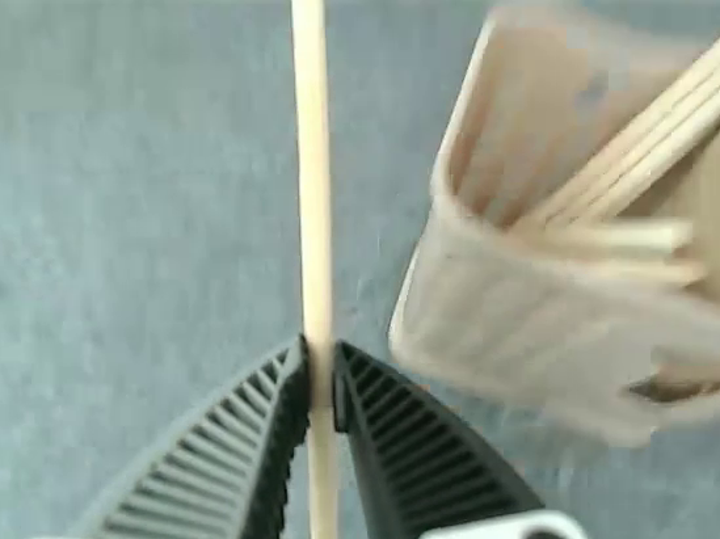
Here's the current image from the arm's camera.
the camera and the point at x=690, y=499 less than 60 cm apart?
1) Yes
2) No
1
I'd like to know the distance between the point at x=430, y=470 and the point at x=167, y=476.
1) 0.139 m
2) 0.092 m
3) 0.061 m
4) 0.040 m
4
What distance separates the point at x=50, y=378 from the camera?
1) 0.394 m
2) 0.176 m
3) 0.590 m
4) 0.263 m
4
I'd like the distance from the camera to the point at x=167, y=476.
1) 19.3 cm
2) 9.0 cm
2
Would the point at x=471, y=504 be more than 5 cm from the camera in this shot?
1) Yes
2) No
1
